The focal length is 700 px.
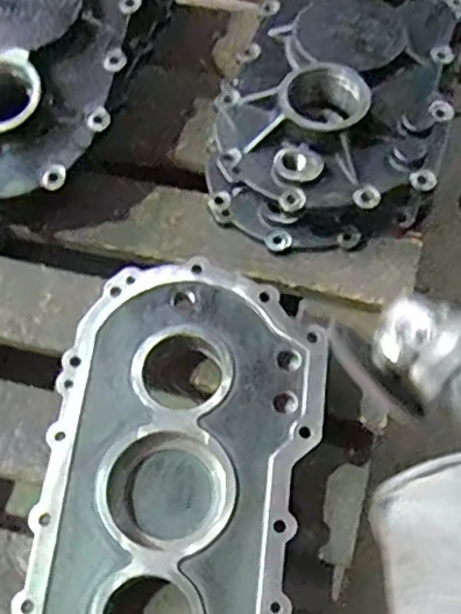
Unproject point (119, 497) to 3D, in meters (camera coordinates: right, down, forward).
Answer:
(-0.095, 0.163, 0.582)

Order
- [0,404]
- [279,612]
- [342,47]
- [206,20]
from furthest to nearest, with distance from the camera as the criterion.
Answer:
[206,20] > [342,47] > [0,404] > [279,612]

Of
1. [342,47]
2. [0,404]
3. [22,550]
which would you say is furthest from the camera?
[342,47]

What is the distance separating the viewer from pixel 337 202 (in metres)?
0.67

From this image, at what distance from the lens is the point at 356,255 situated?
27.79 inches

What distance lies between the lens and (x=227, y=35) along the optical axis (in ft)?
2.81

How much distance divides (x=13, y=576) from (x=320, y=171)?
454 mm

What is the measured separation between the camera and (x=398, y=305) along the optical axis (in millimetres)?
494

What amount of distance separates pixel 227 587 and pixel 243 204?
379mm

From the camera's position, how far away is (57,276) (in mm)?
712

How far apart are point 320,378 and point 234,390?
7.6 centimetres

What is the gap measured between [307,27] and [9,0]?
30.4 centimetres

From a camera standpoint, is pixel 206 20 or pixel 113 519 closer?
pixel 113 519

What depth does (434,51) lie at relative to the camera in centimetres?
76.2

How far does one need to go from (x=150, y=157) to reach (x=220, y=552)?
0.44 meters

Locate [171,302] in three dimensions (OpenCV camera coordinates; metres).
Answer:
(-0.054, -0.003, 0.642)

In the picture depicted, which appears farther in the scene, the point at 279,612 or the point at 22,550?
the point at 22,550

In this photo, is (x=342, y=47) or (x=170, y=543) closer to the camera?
(x=170, y=543)

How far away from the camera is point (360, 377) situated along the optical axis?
478 millimetres

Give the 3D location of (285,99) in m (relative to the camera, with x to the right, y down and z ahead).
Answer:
(0.051, -0.192, 0.678)

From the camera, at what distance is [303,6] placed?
30.73 inches

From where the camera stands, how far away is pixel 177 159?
2.581ft

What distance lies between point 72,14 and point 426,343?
1.656 ft
